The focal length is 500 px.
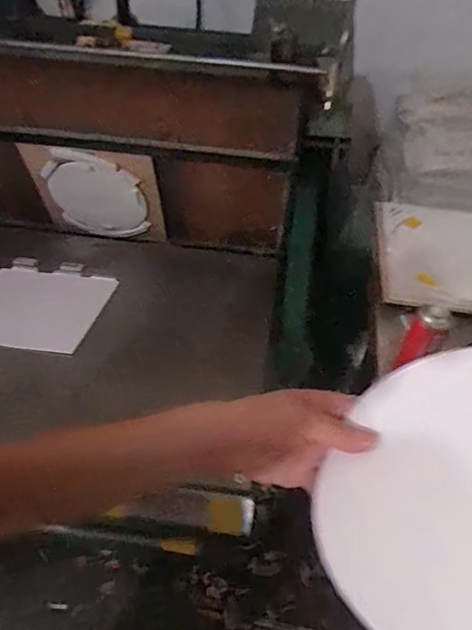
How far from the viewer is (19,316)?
42.50 inches

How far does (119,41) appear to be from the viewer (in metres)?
0.88

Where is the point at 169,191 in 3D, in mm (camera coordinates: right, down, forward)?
(-159, -296, 1199)

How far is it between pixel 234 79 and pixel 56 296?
1.903 feet

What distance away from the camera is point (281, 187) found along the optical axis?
117.6cm

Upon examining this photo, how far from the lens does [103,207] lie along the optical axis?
127.2 cm

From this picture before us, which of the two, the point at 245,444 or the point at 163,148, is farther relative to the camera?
the point at 163,148

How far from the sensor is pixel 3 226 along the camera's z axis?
1.22 metres

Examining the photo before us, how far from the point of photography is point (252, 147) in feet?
3.43

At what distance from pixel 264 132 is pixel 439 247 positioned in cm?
51.9

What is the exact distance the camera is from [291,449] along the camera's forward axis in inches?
15.80

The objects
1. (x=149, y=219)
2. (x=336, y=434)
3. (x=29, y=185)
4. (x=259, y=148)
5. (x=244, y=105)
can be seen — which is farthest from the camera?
(x=149, y=219)

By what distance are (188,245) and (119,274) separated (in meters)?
0.24

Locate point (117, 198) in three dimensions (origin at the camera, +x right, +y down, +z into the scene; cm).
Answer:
(-29.5, -29.0, 124.6)

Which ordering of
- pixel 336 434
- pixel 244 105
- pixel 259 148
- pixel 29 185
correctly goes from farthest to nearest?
pixel 29 185 > pixel 259 148 > pixel 244 105 > pixel 336 434

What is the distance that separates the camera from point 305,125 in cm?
99.4

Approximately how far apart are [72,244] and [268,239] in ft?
1.60

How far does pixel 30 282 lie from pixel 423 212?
944 mm

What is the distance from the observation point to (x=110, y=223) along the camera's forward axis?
1321 millimetres

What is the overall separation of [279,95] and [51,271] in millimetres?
606

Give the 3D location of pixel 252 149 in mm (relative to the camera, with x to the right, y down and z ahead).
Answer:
(34, -350, 1055)

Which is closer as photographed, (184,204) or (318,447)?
(318,447)

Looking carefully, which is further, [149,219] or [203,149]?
[149,219]
